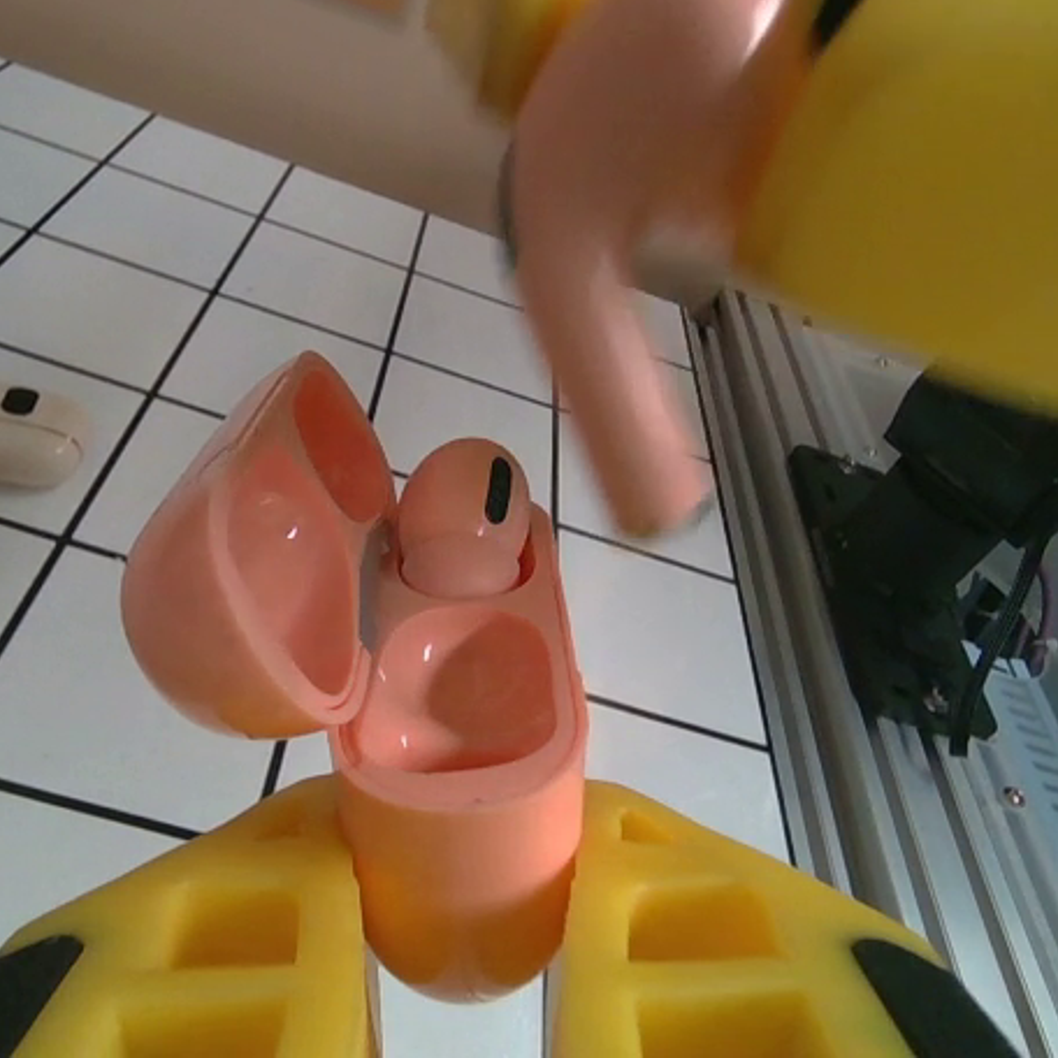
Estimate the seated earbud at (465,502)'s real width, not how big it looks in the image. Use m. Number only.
0.015

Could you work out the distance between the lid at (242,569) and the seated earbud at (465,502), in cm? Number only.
3.4

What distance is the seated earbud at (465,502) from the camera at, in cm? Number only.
9.8

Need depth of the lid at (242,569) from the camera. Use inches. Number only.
2.7

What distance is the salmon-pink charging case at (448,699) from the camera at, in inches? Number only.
3.2

